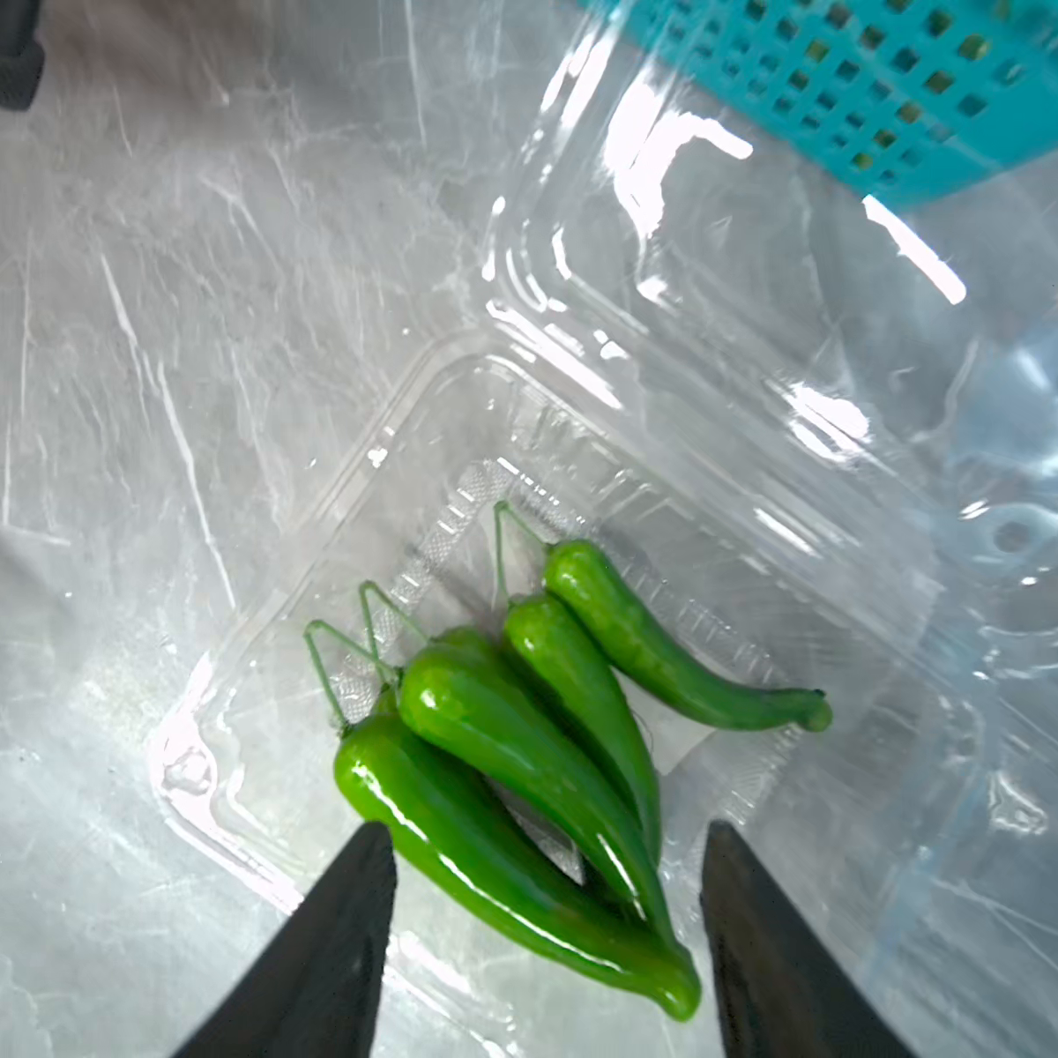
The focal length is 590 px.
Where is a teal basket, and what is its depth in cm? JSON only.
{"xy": [924, 93], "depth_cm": 17.2}
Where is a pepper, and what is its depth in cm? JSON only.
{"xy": [547, 637], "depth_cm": 17.5}
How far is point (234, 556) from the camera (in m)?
0.194
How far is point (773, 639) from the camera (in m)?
0.204
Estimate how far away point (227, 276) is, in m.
0.203
